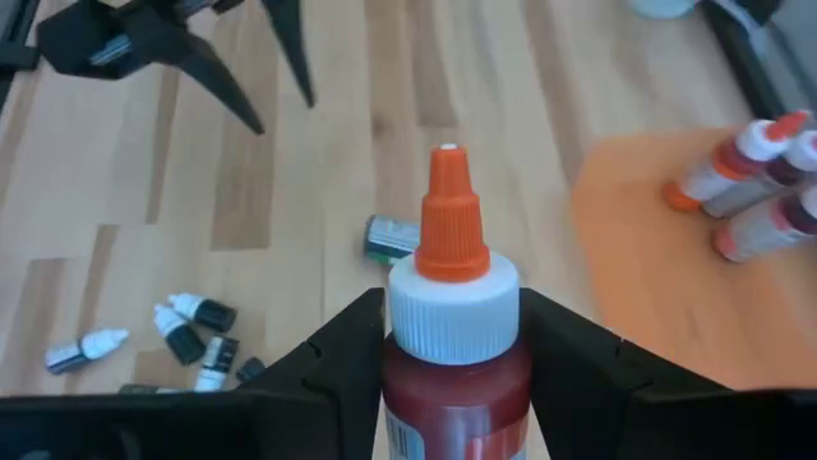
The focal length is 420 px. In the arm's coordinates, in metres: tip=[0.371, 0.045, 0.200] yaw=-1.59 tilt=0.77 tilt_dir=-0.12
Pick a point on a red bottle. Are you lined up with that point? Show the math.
Red bottle: pixel (449, 352)
Spot straight below the gripper: (449, 303)
Gap right in the picture ≈ -0.005 m
Gap up in the picture ≈ -0.016 m
Picture right, in the arm's axes = (cos(yaw), sin(yaw)) = (cos(-1.59), sin(-1.59)) = (-0.019, -1.000)
Picture up, in the arm's axes = (-sin(yaw), cos(yaw)) = (1.000, -0.019)
Move = gap right × picture right + gap up × picture up = -0.005 × (-0.019, -1.000) + (-0.016) × (1.000, -0.019) = (-0.016, 0.005) m
Target = tip + move = (0.371, 0.045) + (-0.016, 0.005) = (0.355, 0.050) m
Length of the move = √((-0.016)² + 0.005²) = 0.017 m
Lined up (within 0.02 m)? 0.017 < 0.02, so yes
